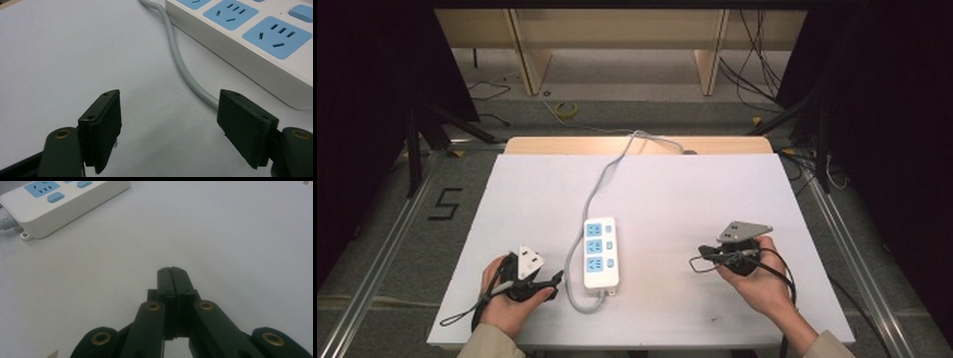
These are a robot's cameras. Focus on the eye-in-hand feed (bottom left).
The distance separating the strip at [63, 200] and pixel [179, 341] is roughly 21.0 centimeters.
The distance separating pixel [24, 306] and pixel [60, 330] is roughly 4.8 centimeters.
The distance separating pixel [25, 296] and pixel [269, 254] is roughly 28.0 centimeters.
